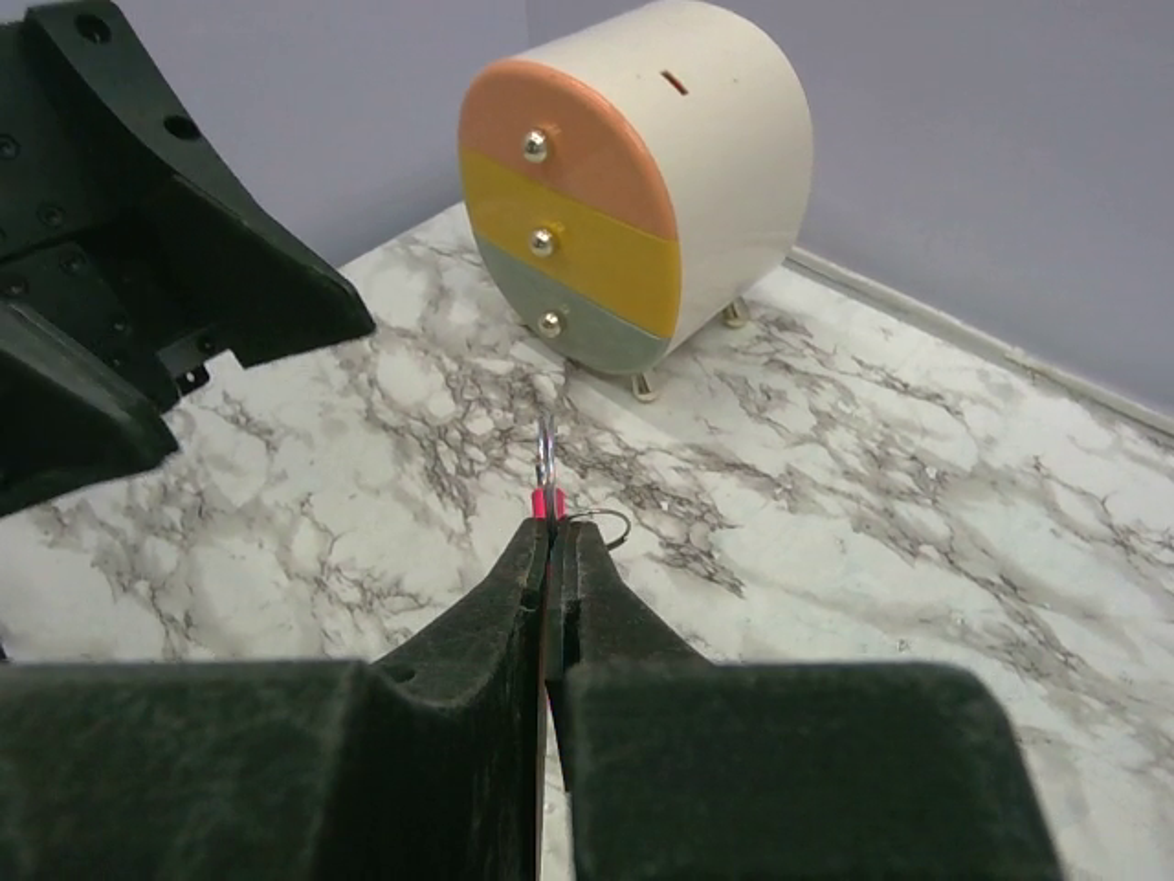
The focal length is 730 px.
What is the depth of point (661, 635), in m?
0.087
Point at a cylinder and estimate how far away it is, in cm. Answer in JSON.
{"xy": [637, 147], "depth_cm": 43.6}
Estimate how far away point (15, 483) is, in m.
0.157
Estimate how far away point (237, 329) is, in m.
0.199
